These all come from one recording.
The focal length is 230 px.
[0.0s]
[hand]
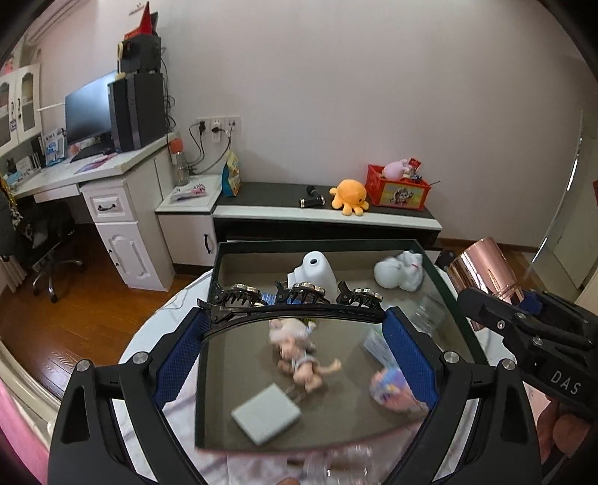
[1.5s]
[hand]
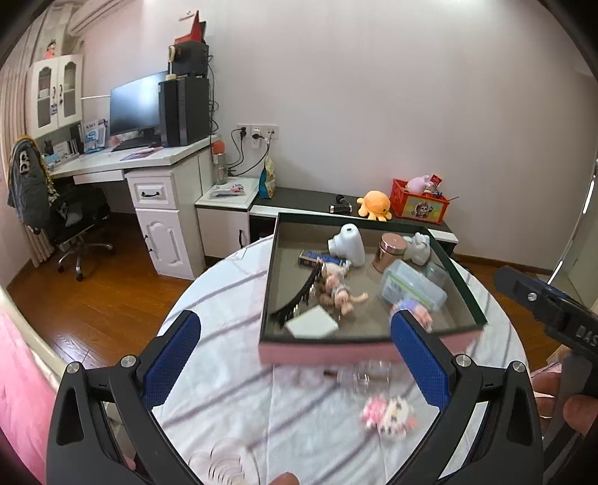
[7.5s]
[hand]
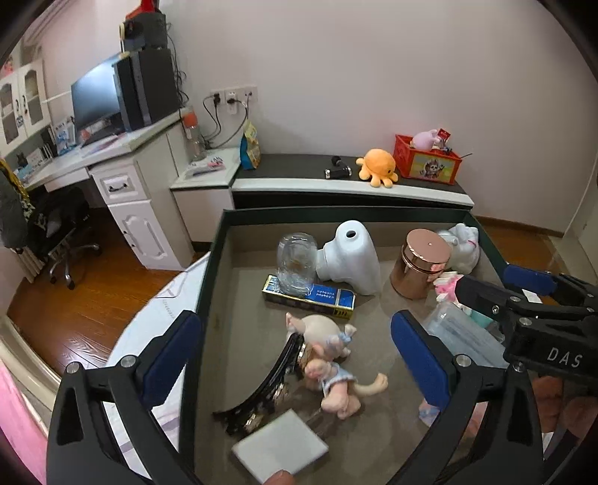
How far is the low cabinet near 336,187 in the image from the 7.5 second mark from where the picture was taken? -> 91.2 cm
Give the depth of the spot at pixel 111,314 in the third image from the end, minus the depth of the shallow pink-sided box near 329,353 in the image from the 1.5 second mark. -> 71.8 cm
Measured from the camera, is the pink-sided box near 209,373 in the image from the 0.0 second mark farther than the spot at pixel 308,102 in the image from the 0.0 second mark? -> Nope
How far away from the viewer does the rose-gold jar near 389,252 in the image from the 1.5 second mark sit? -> 32.8 cm
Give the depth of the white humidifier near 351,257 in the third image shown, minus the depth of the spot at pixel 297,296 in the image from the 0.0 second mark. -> 6.9 cm
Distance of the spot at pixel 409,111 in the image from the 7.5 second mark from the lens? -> 94.1 cm
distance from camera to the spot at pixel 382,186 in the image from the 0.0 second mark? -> 108.0 cm
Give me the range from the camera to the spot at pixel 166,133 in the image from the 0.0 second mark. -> 98.4 cm
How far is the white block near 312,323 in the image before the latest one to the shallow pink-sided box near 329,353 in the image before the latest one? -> 4.6 cm
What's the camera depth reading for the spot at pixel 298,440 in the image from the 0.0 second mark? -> 15.0 cm
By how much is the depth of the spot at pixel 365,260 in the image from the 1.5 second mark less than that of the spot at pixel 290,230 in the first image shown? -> 68.2 cm
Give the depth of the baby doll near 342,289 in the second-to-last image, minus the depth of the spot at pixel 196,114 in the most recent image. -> -74.2 cm
